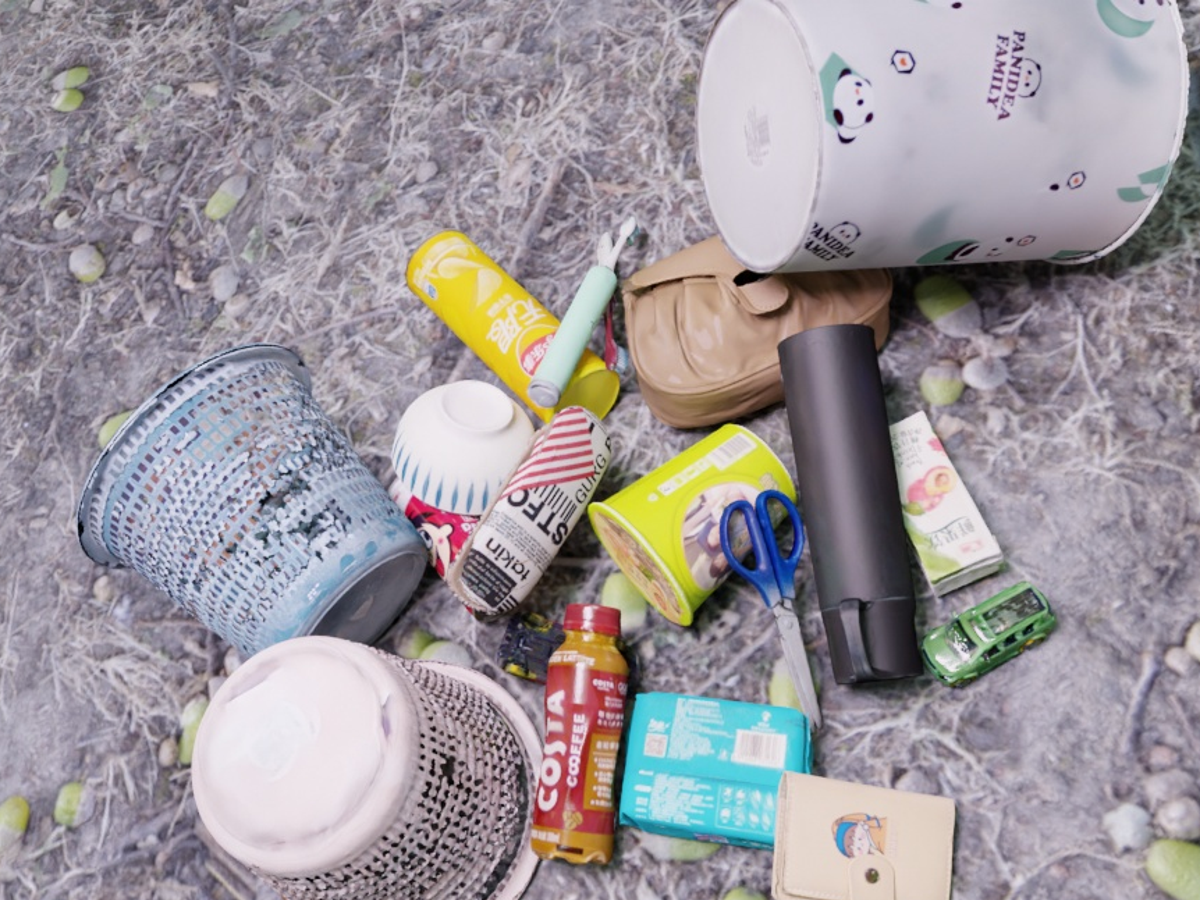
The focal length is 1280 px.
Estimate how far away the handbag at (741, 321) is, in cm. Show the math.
Edge pixels: (636, 383), (890, 273)
True size across the line of sight ≈ 21.3 cm
Size in the image = √((890 - 636)² + (383 - 273)²) = 277 px
Depth = focal length · true size / size in the image = 1280 · 21.3 / 277 = 98.4 cm
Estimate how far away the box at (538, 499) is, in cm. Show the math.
Edge pixels: (596, 417), (470, 613)
True size across the line of sight ≈ 17.1 cm
Size in the image = √((596 - 470)² + (613 - 417)²) = 233 px
Depth = focal length · true size / size in the image = 1280 · 17.1 / 233 = 93.9 cm
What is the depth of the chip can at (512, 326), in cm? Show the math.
Edge pixels: (417, 249), (604, 417)
True size across the line of sight ≈ 20.9 cm
Size in the image = √((604 - 417)² + (417 - 249)²) = 251 px
Depth = focal length · true size / size in the image = 1280 · 20.9 / 251 = 106.6 cm
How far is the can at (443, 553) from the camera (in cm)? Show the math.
Edge pixels: (394, 475), (471, 613)
True size across the line of sight ≈ 12.4 cm
Size in the image = √((471 - 394)² + (613 - 475)²) = 158 px
Depth = focal length · true size / size in the image = 1280 · 12.4 / 158 = 100.5 cm
